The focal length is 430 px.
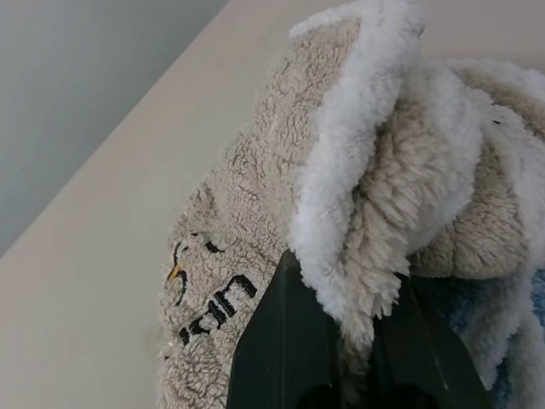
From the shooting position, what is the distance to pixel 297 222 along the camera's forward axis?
6.6cm

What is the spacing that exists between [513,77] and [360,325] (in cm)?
7.8

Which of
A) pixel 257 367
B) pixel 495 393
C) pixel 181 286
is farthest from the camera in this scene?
pixel 181 286

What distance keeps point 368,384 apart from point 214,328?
0.174 ft

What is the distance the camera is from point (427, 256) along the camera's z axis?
3.02 inches

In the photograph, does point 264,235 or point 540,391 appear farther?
point 264,235

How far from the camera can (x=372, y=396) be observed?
2.42 inches

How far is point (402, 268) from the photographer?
0.063m

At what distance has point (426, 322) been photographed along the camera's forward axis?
6.2 centimetres

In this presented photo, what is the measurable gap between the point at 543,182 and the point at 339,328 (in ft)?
0.155

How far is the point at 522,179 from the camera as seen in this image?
0.248ft

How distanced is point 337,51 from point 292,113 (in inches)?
0.60

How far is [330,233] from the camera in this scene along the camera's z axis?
0.063 m

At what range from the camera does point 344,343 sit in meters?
0.063

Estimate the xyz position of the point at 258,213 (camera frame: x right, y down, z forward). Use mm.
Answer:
(-4, 2, 114)

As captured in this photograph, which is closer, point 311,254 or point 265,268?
point 311,254

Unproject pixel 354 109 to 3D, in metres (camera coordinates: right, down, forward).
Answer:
(0.012, -0.014, 0.064)

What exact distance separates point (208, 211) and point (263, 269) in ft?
0.132

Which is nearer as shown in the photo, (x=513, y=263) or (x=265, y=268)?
(x=513, y=263)

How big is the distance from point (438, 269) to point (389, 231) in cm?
2.1

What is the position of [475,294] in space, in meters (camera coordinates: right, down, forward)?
(0.041, 0.018, 0.083)

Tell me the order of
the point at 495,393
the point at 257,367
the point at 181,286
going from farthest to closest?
1. the point at 181,286
2. the point at 495,393
3. the point at 257,367

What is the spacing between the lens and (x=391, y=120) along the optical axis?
0.230 feet
